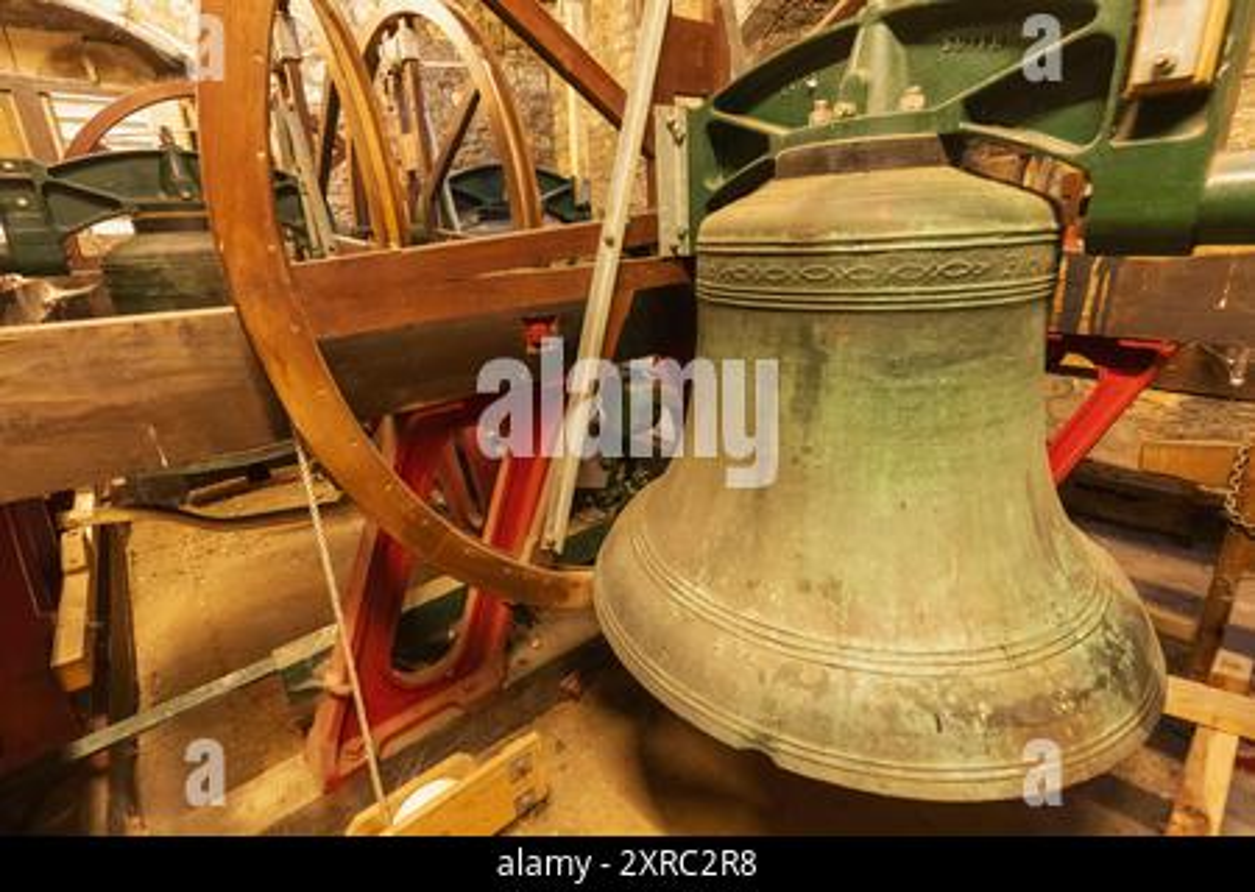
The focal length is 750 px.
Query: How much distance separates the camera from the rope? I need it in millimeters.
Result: around 1350 mm
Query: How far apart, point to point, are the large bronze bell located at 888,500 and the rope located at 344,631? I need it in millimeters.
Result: around 966 mm
